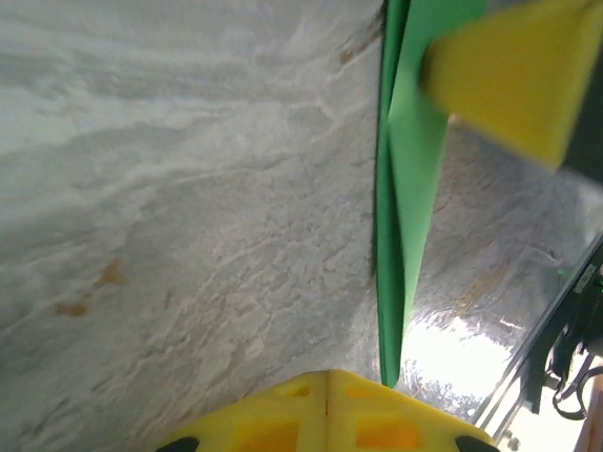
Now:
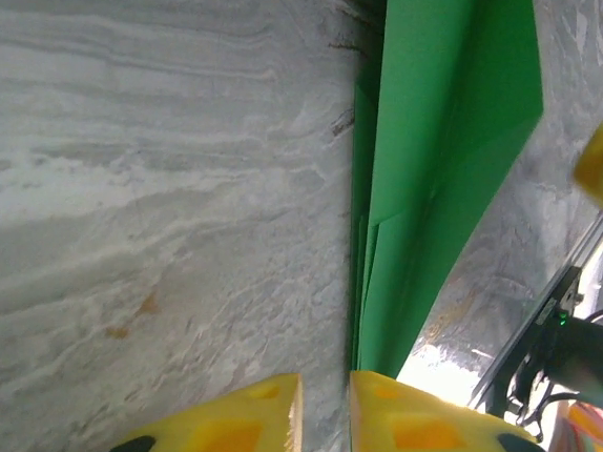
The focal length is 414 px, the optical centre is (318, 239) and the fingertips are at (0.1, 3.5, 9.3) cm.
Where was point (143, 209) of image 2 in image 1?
[91, 149]
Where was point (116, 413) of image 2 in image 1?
[81, 408]
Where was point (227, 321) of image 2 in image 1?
[218, 293]
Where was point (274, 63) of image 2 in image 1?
out of view
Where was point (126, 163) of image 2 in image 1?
[60, 85]
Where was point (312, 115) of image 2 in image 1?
[312, 34]
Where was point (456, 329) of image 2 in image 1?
[490, 299]
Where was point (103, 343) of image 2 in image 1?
[54, 322]
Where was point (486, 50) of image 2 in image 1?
out of view
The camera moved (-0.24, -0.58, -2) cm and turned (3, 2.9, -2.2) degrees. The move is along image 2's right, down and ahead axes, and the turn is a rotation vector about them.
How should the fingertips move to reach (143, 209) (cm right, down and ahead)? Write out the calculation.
Same point in image 1: (91, 149)
Lens distortion: small
With the camera's turn undone = (91, 149) rotated by (-3, -2.9, 2.2) degrees = (69, 160)
Parallax in x = 69 - 143 = -74 px
Pixels from centre = 69 - 318 = -249 px
Depth = (focal length · move right - pixels from centre · move ahead) / parallax = (414 · (-0.24) - (-249) · (-2)) / (-74) = (-99.36 - 498) / (-74) = -597.36 / (-74) = 8.1 cm
Right of the camera = (x - centre x) · depth / focal length = (143 - 318) · 8.1 / 414 = -3.4 cm
Down from the camera = (y - centre y) · depth / focal length = (209 - 239) · 8.1 / 414 = -0.6 cm
From the fingertips = (right, down, depth) - fingertips = (-3.4, -0.6, 8.1) - (0.1, 3.5, 9.3) = (-3.5, -4.1, -1.2) cm
Would the fingertips close on that exact spot? no
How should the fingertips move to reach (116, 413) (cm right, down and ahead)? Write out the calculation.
Same point in image 1: (81, 408)
Lens distortion: small
With the camera's turn undone = (81, 408) rotated by (-3, -2.9, 2.2) degrees = (39, 430)
Parallax in x = 39 - 116 = -77 px
Pixels from centre = 39 - 318 = -279 px
Depth = (focal length · move right - pixels from centre · move ahead) / parallax = (414 · (-0.24) - (-279) · (-2)) / (-77) = (-99.36 - 558) / (-77) = -657.36 / (-77) = 8.5 cm
Right of the camera = (x - centre x) · depth / focal length = (116 - 318) · 8.5 / 414 = -4.1 cm
Down from the camera = (y - centre y) · depth / focal length = (413 - 239) · 8.5 / 414 = 3.6 cm
From the fingertips = (right, down, depth) - fingertips = (-4.1, 3.6, 8.5) - (0.1, 3.5, 9.3) = (-4.2, 0.1, -0.8) cm
Would the fingertips close on that exact spot? maybe
